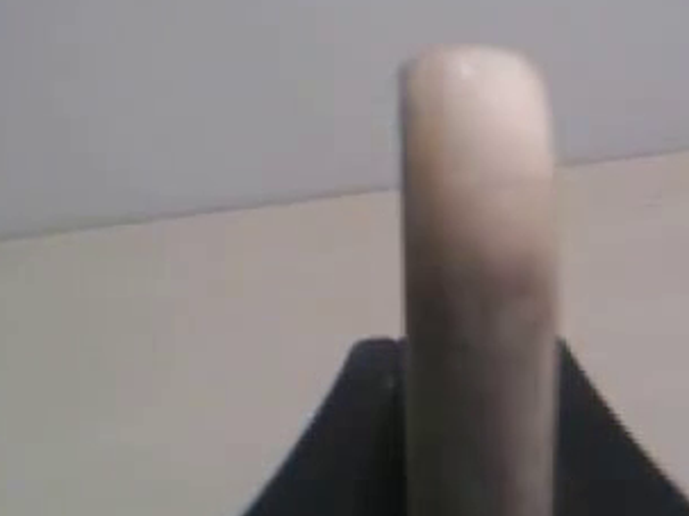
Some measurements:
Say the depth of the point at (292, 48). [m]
0.530 m
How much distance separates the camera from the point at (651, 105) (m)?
0.524 m
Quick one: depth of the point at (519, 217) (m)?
0.078 m
